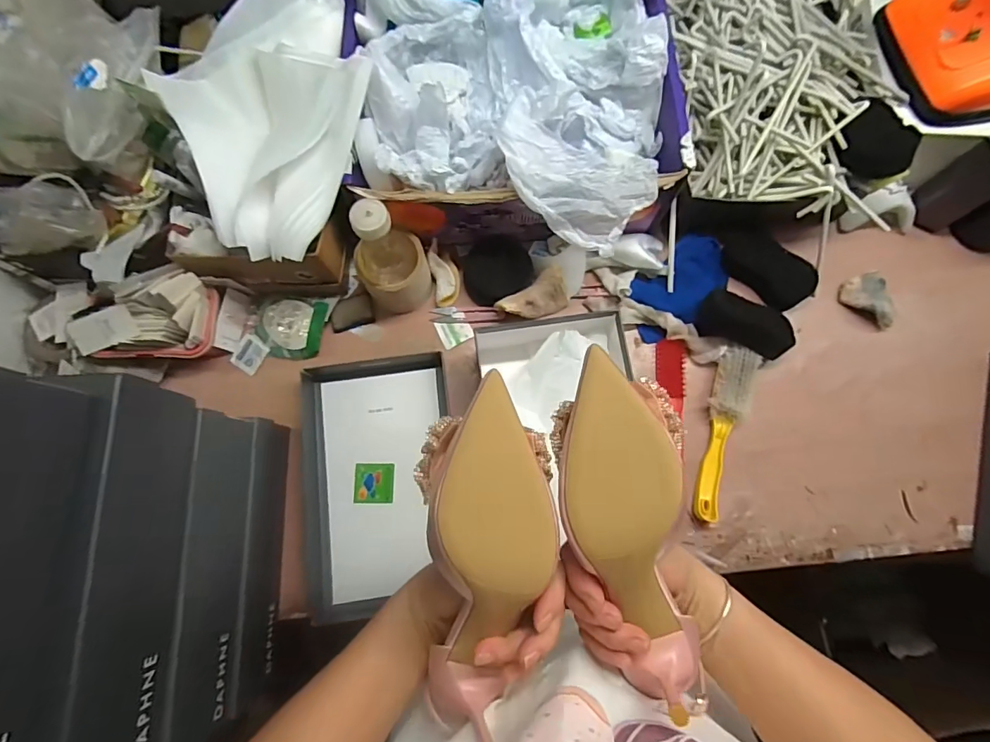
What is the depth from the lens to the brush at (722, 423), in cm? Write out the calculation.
Edge pixels: (744, 347), (695, 518)
Physical size across the view ~ 22.4 cm
Size in the image = sqrt((744 - 695)**2 + (518 - 347)**2) = 178 px
Focal length ~ 470 px
Distance from the camera = focal length * physical size / size in the image = 470 * 22.4 / 178 = 59.1 cm
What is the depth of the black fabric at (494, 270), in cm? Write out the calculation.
Edge pixels: (462, 270), (534, 270)
Physical size across the view ~ 10.0 cm
Size in the image = 534 - 462 = 72 px
Distance from the camera = focal length * physical size / size in the image = 470 * 10.0 / 72 = 65.3 cm
